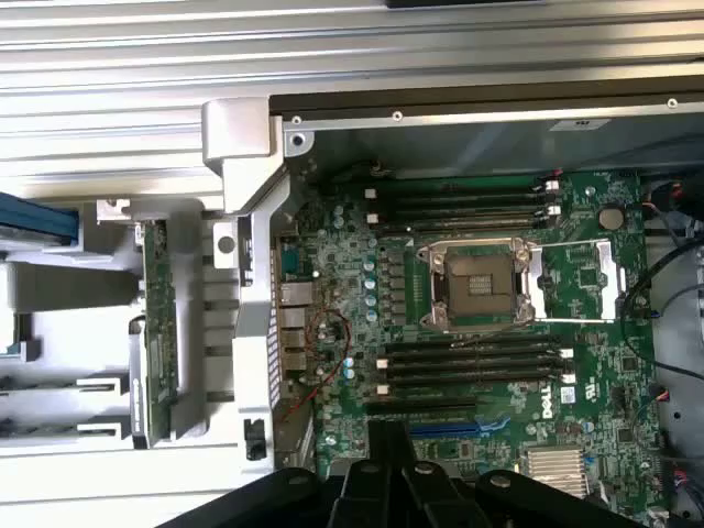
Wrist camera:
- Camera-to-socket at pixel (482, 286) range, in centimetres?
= 36.1
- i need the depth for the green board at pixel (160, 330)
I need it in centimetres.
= 31.8
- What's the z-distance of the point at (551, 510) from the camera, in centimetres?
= 8.9
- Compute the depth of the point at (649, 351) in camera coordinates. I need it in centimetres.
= 36.0
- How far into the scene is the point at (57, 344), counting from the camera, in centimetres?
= 37.0
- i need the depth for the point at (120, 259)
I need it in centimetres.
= 37.6
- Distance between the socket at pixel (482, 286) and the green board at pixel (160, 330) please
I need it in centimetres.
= 25.6
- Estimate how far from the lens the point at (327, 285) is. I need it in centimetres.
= 36.2
